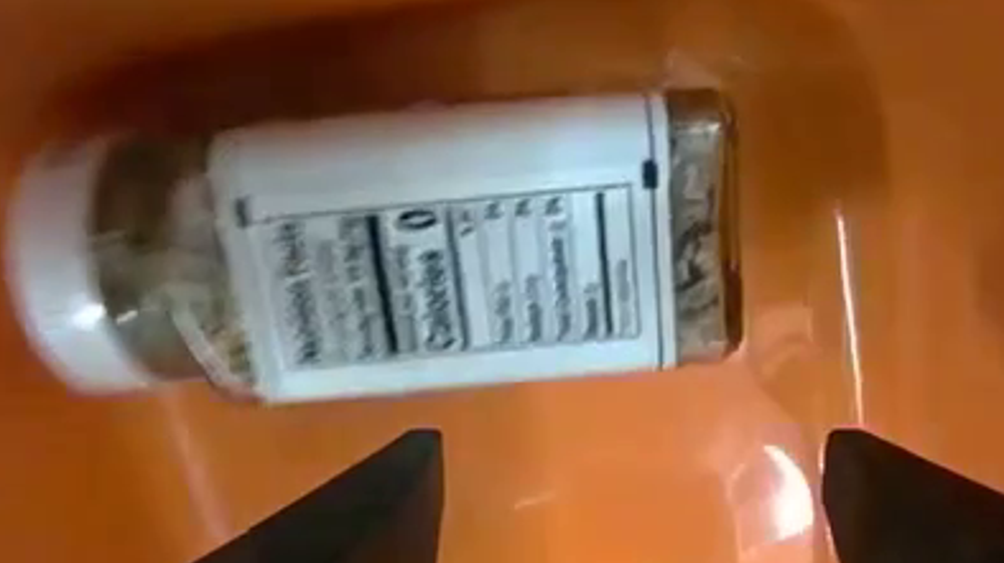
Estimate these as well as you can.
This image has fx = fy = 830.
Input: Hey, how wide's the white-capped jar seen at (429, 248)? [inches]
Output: Approximately 1.6 inches.
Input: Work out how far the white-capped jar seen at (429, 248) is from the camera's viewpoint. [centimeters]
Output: About 11.8 centimeters.
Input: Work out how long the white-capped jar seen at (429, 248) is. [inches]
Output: Approximately 4.1 inches.
